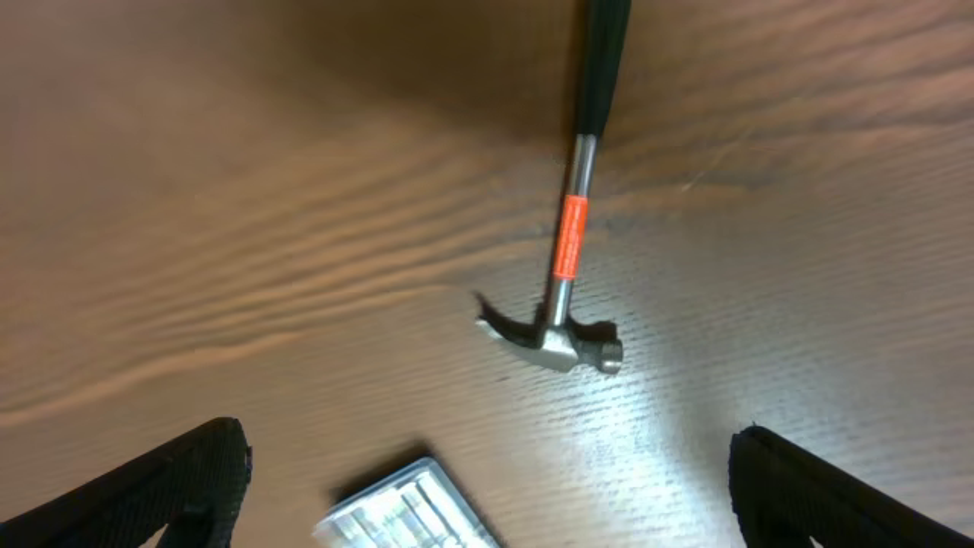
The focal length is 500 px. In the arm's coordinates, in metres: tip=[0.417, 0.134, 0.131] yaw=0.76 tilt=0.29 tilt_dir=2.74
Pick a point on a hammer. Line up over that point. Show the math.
Hammer: at (556, 343)
Spot straight below the gripper: (524, 291)
Offset right in the picture ≈ 0.015 m
Offset up in the picture ≈ -0.022 m
Picture right, in the arm's axes = (cos(yaw), sin(yaw)) = (cos(0.76), sin(0.76)) = (0.725, 0.689)
Picture up, in the arm's axes = (-sin(yaw), cos(yaw)) = (-0.689, 0.725)
Move = offset right × picture right + offset up × picture up = 0.015 × (0.725, 0.689) + (-0.022) × (-0.689, 0.725) = (0.026, -0.006) m
Target = tip + move = (0.417, 0.134) + (0.026, -0.006) = (0.443, 0.128) m
Length of the move = √(0.026² + (-0.006)²) = 0.027 m
Lined up before moving (within 0.02 m)? 0.027 ≥ 0.02, so no
